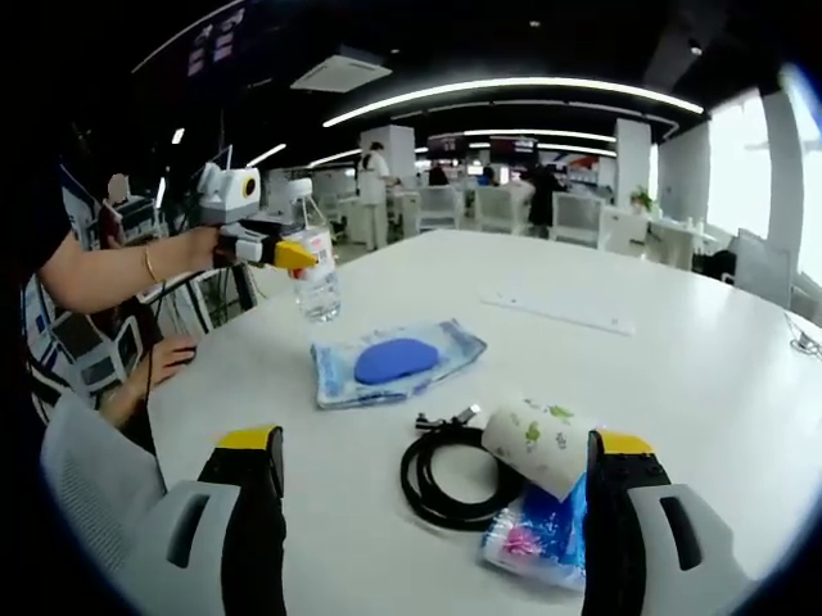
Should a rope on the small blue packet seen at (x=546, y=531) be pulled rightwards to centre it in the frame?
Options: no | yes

no

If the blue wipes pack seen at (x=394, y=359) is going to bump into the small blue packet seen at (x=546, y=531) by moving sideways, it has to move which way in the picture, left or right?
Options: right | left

right

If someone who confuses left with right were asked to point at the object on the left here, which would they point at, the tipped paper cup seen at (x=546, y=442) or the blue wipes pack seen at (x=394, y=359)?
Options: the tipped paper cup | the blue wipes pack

the tipped paper cup

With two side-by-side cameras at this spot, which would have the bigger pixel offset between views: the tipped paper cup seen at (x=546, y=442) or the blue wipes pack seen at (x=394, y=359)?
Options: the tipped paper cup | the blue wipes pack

the tipped paper cup

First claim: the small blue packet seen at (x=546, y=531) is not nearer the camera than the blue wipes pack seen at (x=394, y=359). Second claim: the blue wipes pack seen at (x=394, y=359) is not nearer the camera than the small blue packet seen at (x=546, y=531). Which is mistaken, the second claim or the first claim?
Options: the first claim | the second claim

the first claim

